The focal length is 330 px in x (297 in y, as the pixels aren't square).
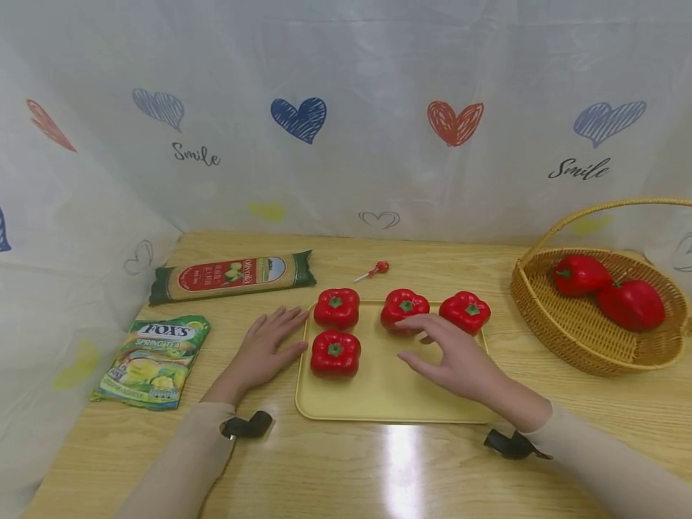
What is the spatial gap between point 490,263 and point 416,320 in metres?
0.33

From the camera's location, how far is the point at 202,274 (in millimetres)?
641

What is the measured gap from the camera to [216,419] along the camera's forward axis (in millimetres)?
422

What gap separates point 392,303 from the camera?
53.0 cm

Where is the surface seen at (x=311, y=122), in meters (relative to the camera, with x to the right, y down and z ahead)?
(-0.048, -0.213, 0.469)

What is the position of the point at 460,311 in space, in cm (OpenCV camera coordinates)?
(17.7, 9.0, 51.3)

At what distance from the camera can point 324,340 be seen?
1.602ft

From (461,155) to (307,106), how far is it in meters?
0.23

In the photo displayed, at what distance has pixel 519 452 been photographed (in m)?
0.40

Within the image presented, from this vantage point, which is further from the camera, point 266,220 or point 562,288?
point 266,220

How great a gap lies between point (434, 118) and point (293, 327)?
413mm

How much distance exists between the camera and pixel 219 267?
0.65m

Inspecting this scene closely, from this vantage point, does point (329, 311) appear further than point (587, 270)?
No

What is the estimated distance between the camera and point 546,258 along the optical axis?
61.0 cm

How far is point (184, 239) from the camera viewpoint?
29.01 inches

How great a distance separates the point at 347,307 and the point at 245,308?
21.5 cm

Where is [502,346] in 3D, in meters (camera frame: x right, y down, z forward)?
(0.269, 0.166, 0.567)

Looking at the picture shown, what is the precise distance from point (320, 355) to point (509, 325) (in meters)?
0.35

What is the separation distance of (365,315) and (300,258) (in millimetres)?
185

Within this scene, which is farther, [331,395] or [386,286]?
[386,286]

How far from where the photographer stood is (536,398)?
0.38m
